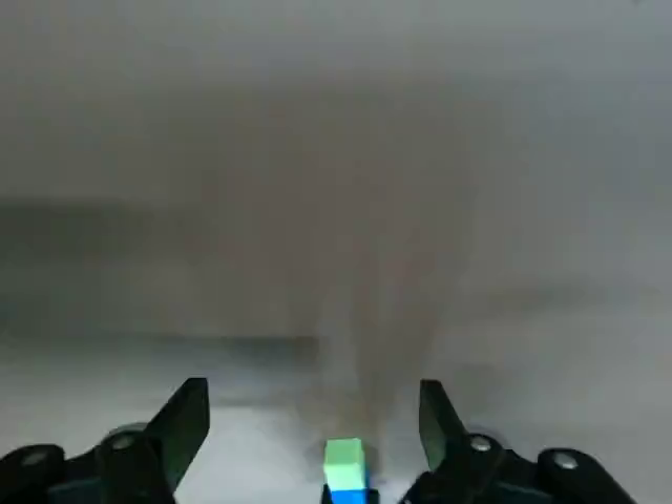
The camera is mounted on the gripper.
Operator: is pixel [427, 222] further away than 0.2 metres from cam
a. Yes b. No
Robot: b
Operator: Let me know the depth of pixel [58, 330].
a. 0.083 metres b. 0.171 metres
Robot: b
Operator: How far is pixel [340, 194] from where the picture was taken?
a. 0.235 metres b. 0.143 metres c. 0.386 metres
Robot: b
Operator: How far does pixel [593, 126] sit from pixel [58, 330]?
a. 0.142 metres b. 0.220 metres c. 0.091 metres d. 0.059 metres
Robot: b
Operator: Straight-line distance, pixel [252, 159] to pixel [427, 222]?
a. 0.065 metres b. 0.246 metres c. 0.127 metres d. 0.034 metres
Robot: a
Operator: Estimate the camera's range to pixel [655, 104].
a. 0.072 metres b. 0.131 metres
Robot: b
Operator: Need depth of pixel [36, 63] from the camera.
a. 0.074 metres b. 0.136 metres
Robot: b
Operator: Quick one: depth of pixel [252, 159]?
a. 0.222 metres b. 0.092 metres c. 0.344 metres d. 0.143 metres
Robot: d
